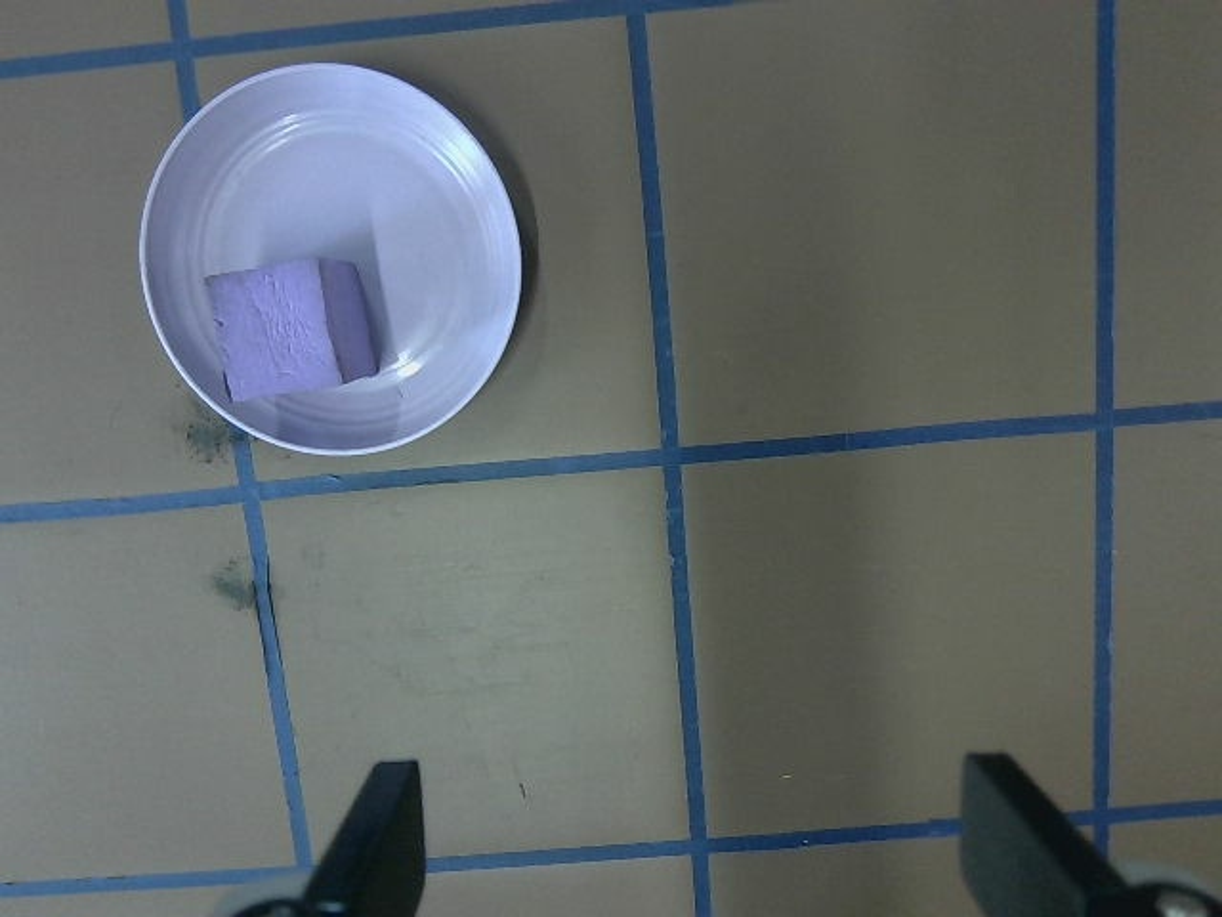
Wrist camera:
<question>What's the actual width across the purple block? Answer in a sentence.</question>
<answer>The width across the purple block works out to 72 millimeters.</answer>
